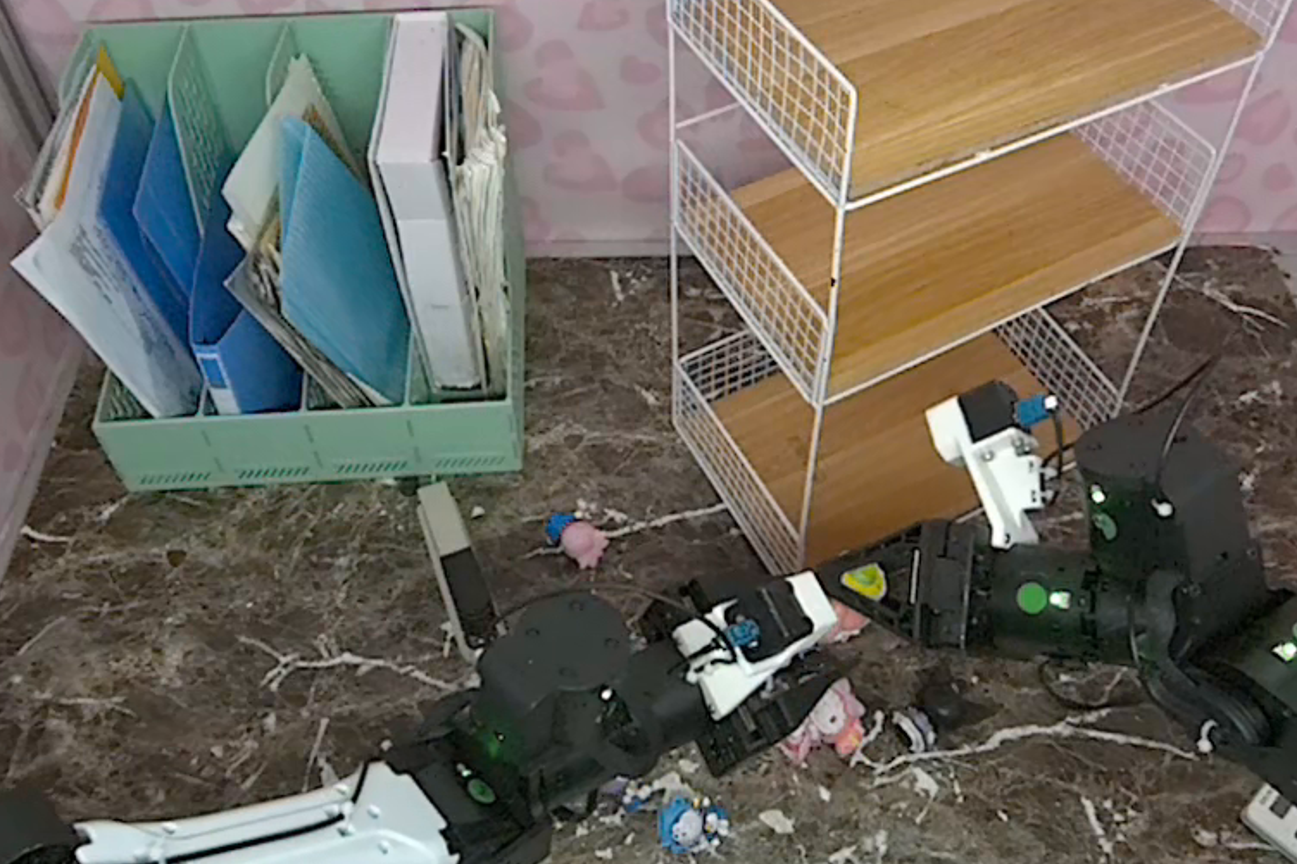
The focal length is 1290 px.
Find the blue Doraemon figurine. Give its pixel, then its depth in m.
(685, 826), 0.860 m
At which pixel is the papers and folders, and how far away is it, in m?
(323, 271), 0.957 m
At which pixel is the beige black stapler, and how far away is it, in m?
(452, 552), 0.976 m
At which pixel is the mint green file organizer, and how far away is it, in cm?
(344, 440), 103.1 cm
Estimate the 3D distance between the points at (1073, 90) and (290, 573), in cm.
67.9
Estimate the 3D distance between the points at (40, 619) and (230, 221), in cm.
35.1
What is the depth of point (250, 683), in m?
0.956
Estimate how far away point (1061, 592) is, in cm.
64.3
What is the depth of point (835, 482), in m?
1.059
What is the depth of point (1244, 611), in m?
0.600
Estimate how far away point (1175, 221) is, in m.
0.895
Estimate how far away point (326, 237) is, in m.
0.955
